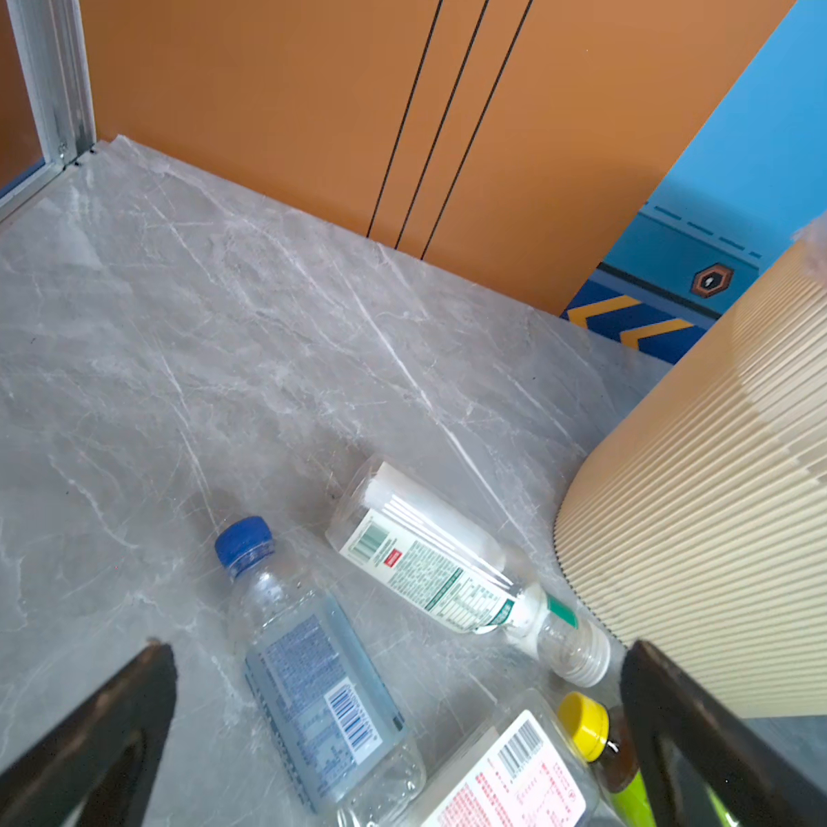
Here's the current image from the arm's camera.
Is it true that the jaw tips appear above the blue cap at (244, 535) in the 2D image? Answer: no
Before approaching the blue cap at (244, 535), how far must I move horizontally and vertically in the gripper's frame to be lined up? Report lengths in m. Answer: 0.089 m left / 0.098 m down
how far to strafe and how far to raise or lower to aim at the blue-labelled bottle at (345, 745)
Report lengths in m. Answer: 0.025 m left / 0.148 m down
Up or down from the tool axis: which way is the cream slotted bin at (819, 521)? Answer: down
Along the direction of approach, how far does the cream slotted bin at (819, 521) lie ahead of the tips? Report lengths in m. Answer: 0.118 m
